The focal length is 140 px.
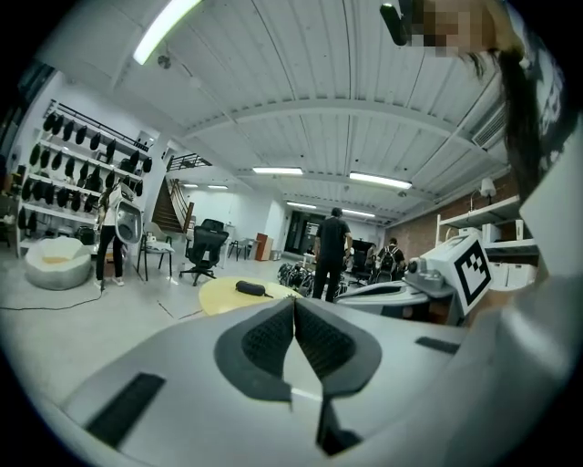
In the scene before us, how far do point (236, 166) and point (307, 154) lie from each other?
7.929ft

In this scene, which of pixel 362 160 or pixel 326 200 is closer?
pixel 362 160

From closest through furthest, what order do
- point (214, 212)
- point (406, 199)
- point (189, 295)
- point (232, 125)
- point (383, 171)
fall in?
point (189, 295) < point (232, 125) < point (383, 171) < point (406, 199) < point (214, 212)

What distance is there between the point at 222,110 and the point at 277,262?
478.7cm

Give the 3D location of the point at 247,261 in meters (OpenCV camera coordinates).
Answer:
(-1.443, 0.969, 4.200)

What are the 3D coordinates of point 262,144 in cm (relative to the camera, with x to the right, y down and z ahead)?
(-64.4, -186.7, 265.0)

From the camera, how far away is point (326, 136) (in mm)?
2034

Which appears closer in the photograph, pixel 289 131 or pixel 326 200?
pixel 289 131

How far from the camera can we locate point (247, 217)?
482.7 cm

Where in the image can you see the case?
[250, 289]

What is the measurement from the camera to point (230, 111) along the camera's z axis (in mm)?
1730

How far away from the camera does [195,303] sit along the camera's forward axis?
4.570 feet

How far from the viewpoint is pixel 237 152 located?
3.092 meters

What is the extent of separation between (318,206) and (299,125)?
10.754ft

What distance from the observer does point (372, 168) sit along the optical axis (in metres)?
2.527

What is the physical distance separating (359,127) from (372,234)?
4196mm

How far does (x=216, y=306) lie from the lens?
0.484 metres

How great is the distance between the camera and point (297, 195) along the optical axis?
512.1 centimetres
